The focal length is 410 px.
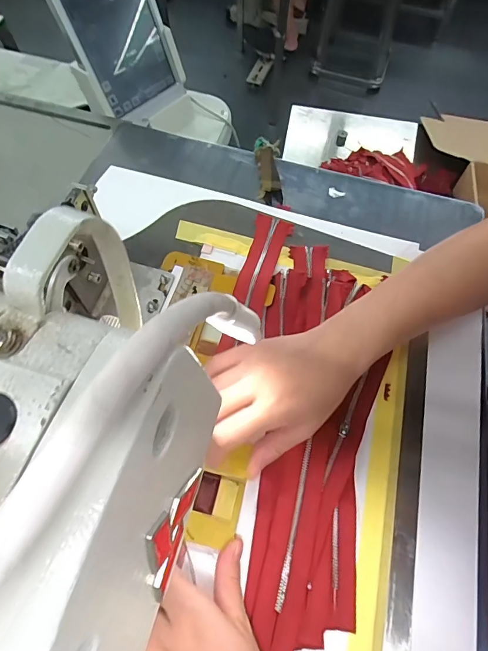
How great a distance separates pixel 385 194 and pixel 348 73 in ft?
6.345

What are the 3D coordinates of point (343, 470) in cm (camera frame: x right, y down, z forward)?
(8.0, 11.6, 33.2)

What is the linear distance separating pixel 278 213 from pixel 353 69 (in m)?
1.973

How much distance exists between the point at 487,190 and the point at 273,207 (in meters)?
0.574

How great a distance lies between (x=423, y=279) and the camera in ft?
1.141

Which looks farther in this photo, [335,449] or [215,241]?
[215,241]

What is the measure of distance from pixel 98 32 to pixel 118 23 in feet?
0.138

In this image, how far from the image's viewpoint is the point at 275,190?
1.510 ft

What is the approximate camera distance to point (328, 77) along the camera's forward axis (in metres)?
2.099

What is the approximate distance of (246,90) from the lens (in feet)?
6.574

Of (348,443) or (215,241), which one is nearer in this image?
(348,443)

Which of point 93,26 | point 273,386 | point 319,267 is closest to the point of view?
point 273,386

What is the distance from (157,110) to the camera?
0.656 m

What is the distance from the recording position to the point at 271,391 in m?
0.285

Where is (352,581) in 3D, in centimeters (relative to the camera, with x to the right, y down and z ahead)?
(7.9, 18.4, 30.3)

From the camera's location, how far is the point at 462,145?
3.136 ft

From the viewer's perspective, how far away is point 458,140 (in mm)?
951

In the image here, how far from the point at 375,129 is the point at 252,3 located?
1890 millimetres

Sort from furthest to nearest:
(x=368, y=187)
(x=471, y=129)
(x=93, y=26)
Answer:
(x=471, y=129) > (x=93, y=26) > (x=368, y=187)

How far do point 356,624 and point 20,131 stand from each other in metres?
0.636

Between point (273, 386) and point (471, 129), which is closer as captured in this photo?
point (273, 386)

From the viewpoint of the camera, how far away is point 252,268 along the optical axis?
1.350 ft

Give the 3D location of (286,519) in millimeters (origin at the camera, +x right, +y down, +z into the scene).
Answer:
(32, 144, 313)
